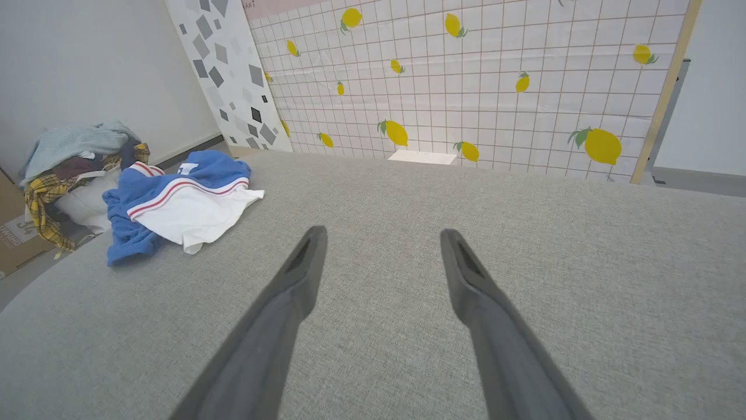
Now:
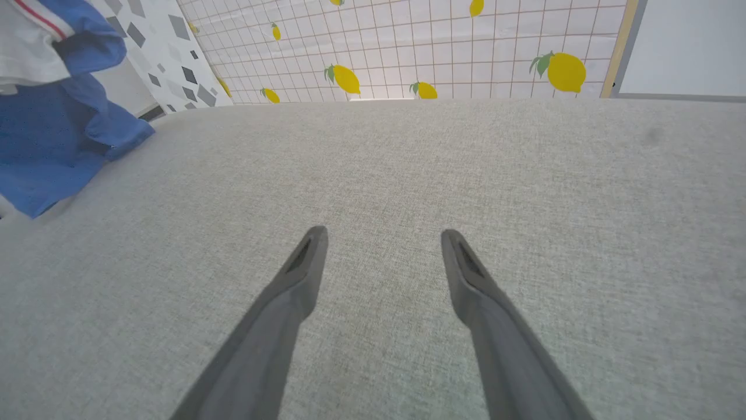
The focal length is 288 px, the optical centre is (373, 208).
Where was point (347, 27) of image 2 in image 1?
[404, 91]
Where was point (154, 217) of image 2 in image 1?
[273, 246]
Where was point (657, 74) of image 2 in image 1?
[692, 153]
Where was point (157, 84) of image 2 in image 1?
[225, 118]
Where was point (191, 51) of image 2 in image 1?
[262, 96]
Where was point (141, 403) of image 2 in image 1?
[293, 385]
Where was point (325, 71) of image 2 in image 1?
[378, 124]
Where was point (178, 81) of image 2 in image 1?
[244, 118]
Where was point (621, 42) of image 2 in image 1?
[656, 125]
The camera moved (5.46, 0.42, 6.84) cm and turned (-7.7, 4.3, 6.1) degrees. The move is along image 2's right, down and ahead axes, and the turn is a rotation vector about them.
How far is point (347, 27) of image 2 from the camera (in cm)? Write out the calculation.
Same point in image 1: (404, 91)
Lens distortion: small
With the camera's turn undone = (404, 91) rotated by (7.7, -4.3, -6.1) degrees = (368, 42)
Parallax in x = 368 − 347 = 21 px
Pixels from centre = 368 − 373 = -5 px
Depth = (focal length × move right − pixels from centre × move ahead) / parallax = (288 × 5.46 − (-5) × 6.84) / 21 = (1572.48 − (-34.2)) / 21 = 1606.68 / 21 = 76.5 cm
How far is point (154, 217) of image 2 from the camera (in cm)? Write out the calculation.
Same point in image 1: (273, 246)
Lens distortion: small
With the camera's turn undone = (273, 246) rotated by (7.7, -4.3, -6.1) degrees = (252, 219)
Parallax in x = 252 − 154 = 98 px
Pixels from centre = 252 − 373 = -121 px
Depth = (focal length × move right − pixels from centre × move ahead) / parallax = (288 × 5.46 − (-121) × 6.84) / 98 = (1572.48 − (-827.64)) / 98 = 2400.12 / 98 = 24.5 cm
